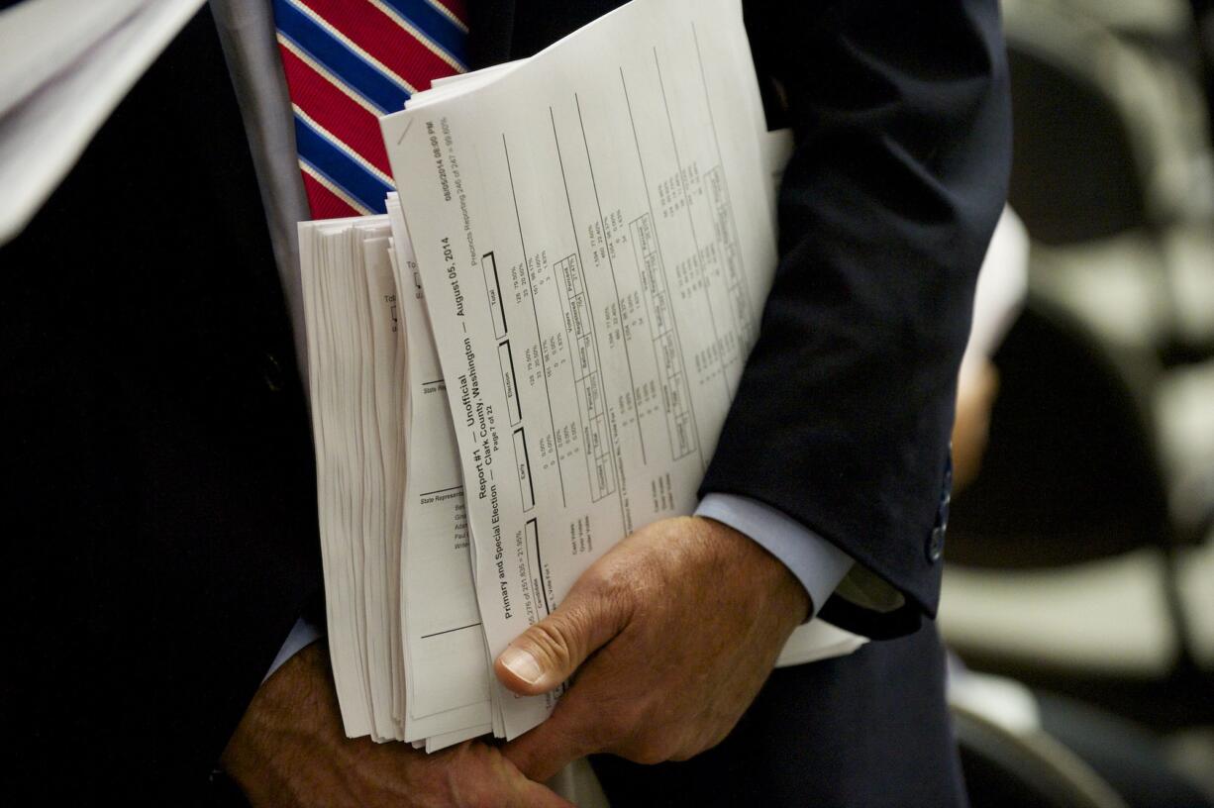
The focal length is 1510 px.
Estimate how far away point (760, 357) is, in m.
0.706
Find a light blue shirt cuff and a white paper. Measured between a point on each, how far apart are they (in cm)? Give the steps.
Light blue shirt cuff: at (783, 543), depth ≈ 68.7 cm
White paper: at (436, 538), depth ≈ 62.2 cm
Offset across the image ≈ 15.1 cm
Depth offset = 68.7 − 62.2 = 6.5 cm
Total distance = √(offset across the image² + depth offset²) = √(15.1² + 6.5²) = 16.4 cm
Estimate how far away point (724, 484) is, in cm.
67.9
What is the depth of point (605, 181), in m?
0.644
